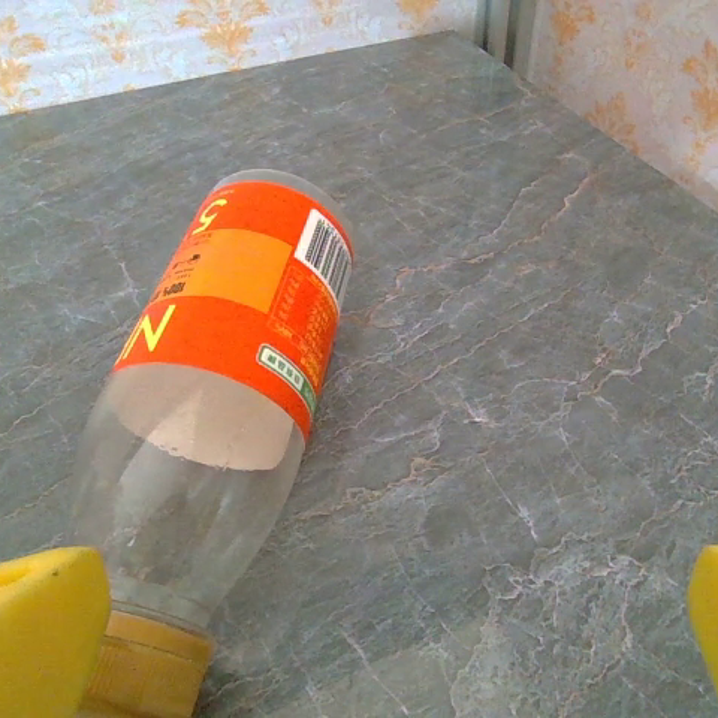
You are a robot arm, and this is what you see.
(1) For a narrow frame that holds only half the photo, right or left, which half should go in so the yellow cap at 153,664 is excluded?
A. left
B. right
Solution: B.
(2) To push the yellow cap at 153,664 off the farther of the photo's left and right edges, which side of it do I poke, left or right?
A. right
B. left
Solution: B.
(3) In pixel coordinates where y counts downward from the top row, which of the orange juice bottle at 199,425 or the yellow cap at 153,664 has the smaller y value?
A. the yellow cap
B. the orange juice bottle
Solution: B.
